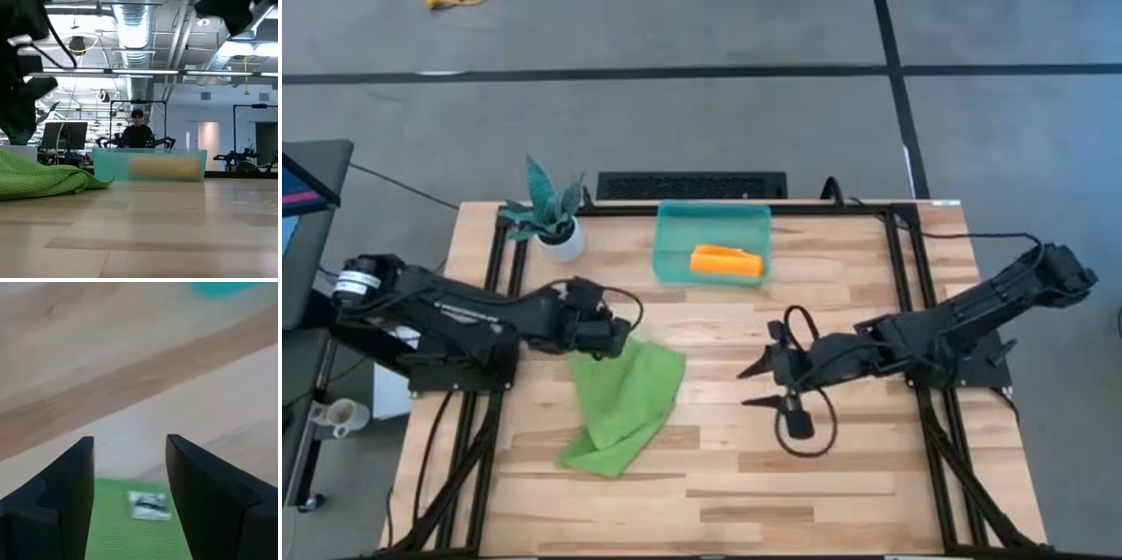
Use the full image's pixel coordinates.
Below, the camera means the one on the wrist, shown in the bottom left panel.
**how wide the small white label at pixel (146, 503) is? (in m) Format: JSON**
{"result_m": 0.015}

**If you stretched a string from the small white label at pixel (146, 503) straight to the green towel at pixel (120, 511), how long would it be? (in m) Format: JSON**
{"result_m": 0.016}

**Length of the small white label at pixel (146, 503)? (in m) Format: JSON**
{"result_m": 0.021}

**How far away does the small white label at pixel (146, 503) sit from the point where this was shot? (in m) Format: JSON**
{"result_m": 0.172}

